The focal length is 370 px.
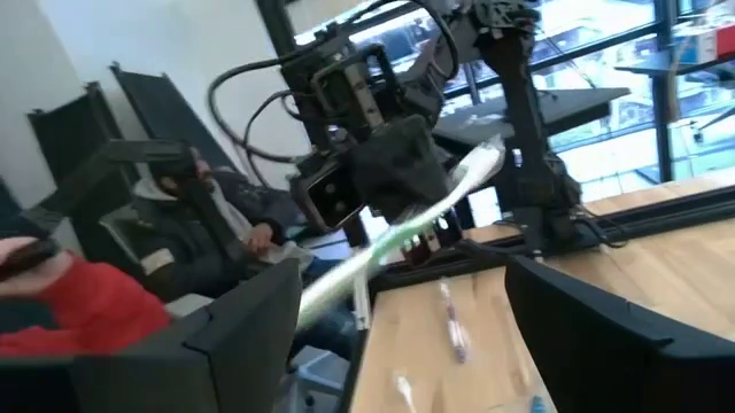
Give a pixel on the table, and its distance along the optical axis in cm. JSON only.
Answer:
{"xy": [523, 310], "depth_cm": 9.6}

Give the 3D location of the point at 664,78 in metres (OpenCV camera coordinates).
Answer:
(1.648, -0.727, 2.085)

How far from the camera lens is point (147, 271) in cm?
118.0

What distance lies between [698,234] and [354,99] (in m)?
0.633

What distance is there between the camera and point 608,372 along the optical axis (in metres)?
0.067

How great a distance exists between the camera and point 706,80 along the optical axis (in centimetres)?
272.4

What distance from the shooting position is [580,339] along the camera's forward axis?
74mm

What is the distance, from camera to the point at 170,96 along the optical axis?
259.2 centimetres

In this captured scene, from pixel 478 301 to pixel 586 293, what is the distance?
57.3cm

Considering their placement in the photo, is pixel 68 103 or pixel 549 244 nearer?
pixel 549 244

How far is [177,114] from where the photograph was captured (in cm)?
251.2

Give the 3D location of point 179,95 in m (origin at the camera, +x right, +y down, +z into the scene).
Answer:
(-1.446, -0.823, 2.739)

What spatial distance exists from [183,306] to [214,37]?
229.3 centimetres

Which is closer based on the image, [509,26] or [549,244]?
[509,26]

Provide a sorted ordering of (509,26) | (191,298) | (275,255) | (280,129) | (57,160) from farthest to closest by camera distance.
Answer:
(280,129) > (57,160) > (275,255) > (191,298) > (509,26)

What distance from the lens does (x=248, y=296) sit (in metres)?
0.078

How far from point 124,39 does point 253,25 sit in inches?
33.98

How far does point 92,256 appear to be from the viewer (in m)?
2.119
